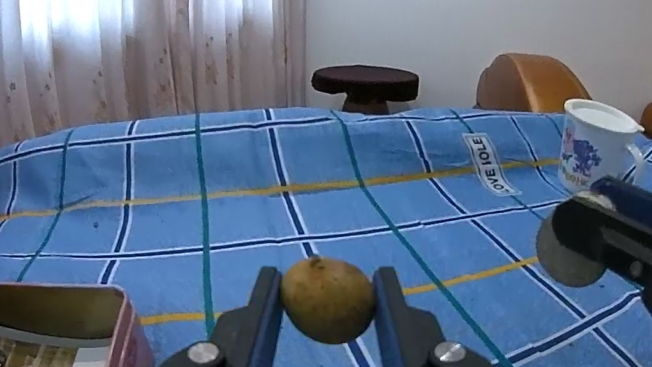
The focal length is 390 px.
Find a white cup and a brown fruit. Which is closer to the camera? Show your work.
White cup: pixel (598, 134), depth ≈ 34.5 cm
Brown fruit: pixel (329, 301), depth ≈ 10.4 cm
Depths: 10.4 < 34.5
Closer to the camera: brown fruit
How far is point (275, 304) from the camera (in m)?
0.102
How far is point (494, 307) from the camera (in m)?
0.232
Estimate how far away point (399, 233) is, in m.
0.317
